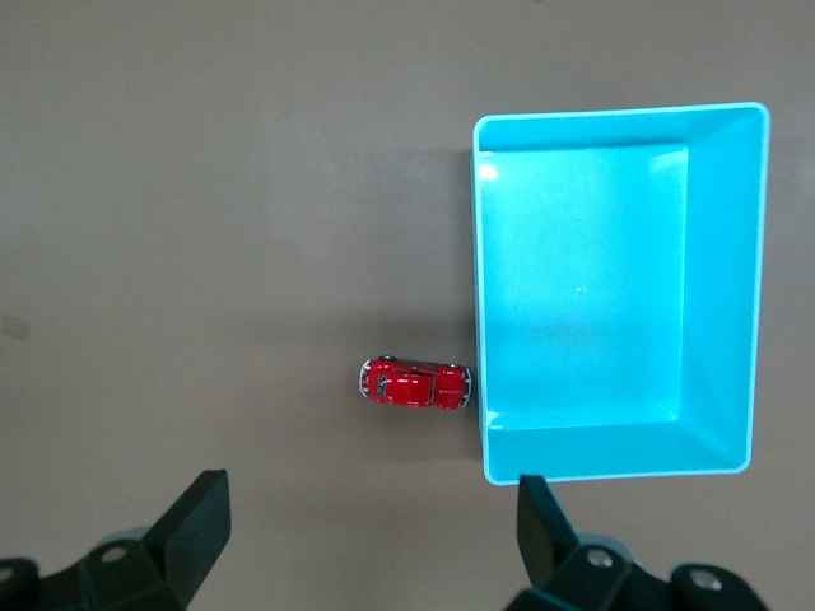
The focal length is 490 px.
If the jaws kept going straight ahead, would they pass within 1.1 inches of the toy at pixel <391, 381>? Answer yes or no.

no

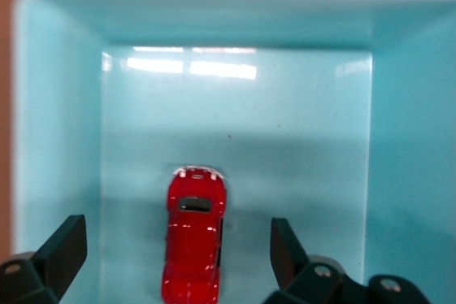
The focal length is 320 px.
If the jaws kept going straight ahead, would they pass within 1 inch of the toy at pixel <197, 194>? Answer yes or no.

yes

